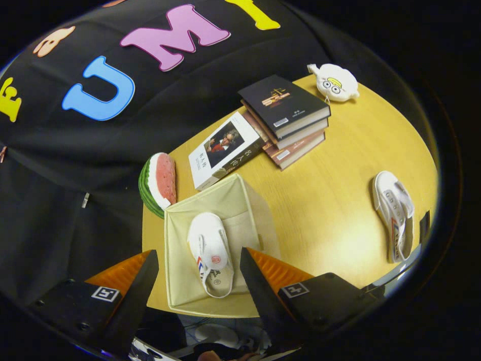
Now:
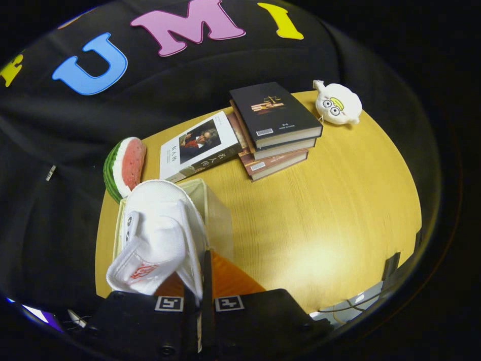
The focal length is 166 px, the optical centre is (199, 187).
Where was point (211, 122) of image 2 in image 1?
[230, 123]
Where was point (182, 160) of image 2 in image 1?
[212, 164]
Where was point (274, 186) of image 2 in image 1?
[302, 170]
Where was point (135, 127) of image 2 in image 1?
[159, 143]
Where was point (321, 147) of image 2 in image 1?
[335, 125]
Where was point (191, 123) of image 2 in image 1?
[211, 128]
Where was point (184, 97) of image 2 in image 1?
[197, 106]
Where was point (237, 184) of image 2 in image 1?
[268, 175]
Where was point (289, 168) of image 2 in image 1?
[313, 151]
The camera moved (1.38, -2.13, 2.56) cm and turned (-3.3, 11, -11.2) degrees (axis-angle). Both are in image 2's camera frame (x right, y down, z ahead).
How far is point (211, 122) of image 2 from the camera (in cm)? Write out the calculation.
Match in image 1: (230, 123)
Lens distortion: too large to triangulate
Estimated depth ≈ 47.3 cm
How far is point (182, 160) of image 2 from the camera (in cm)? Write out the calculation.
Match in image 1: (212, 164)
Lens distortion: small
Without the rotation = (212, 164) rotated by (3.3, -11, 11.2) degrees = (185, 154)
Parallax in y = 154 - 160 = -6 px, too small to triangulate
Estimated depth ≈ 47.1 cm
